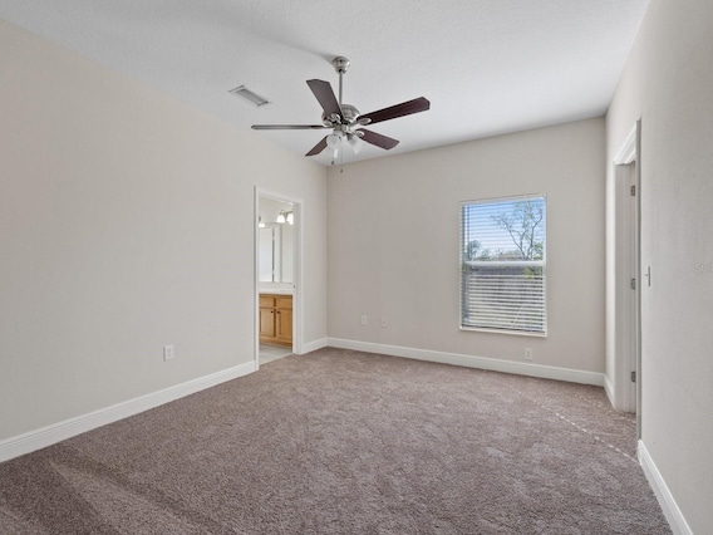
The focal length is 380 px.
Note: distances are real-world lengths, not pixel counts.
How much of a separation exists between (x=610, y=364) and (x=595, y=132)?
230cm

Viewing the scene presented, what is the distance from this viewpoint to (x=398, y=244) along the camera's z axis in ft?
16.7

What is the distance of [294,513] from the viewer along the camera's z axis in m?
1.88

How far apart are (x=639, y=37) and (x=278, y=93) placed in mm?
2659

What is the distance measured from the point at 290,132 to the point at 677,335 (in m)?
3.84

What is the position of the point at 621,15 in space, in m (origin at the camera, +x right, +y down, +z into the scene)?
(1.63, -1.55, 2.39)

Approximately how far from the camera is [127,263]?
9.96ft

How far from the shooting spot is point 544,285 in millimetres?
4218

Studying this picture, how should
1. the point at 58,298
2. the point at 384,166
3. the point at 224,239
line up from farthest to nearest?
the point at 384,166, the point at 224,239, the point at 58,298

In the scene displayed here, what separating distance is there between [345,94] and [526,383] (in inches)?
133

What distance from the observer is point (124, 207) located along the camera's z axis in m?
3.01

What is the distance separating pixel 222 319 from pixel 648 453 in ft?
11.8

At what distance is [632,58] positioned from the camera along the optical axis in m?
2.74

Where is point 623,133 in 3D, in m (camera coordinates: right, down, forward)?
(2.07, -1.04, 3.02)

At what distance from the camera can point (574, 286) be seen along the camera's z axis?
4.06 meters

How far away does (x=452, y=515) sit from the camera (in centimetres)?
188

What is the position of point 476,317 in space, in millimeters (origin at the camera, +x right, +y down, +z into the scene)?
(1438, 600, 4615)

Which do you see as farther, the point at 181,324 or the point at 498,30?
the point at 181,324

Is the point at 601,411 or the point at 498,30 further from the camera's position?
the point at 601,411

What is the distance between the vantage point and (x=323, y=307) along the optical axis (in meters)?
5.60

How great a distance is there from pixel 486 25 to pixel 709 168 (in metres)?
1.58

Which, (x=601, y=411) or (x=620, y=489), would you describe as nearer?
(x=620, y=489)

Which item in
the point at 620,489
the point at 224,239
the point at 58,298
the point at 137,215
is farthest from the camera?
the point at 224,239
